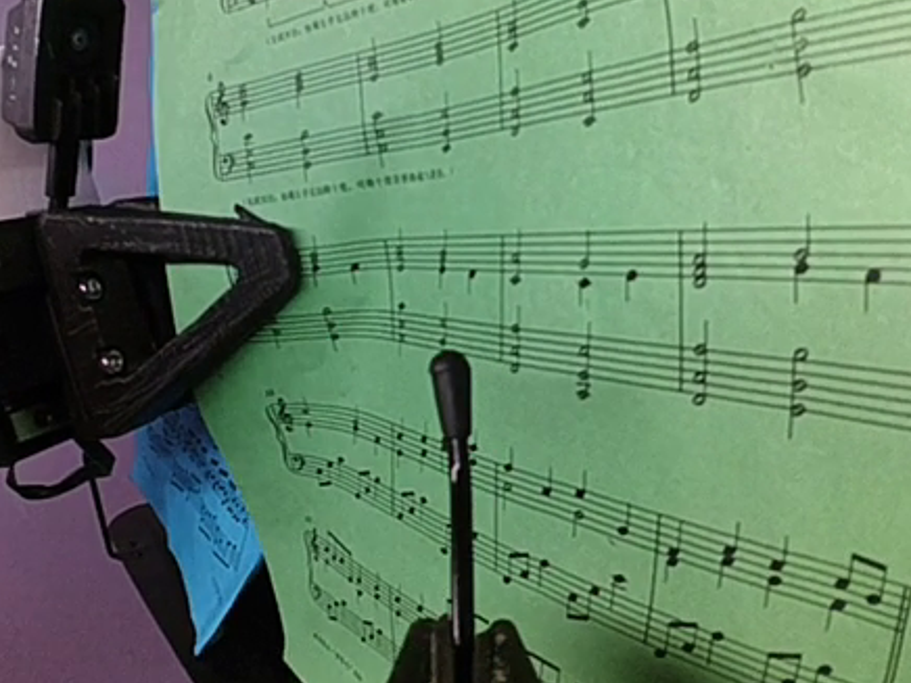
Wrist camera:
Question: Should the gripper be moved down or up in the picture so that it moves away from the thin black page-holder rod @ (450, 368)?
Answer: Down.

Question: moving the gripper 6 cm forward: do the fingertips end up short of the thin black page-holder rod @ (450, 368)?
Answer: No.

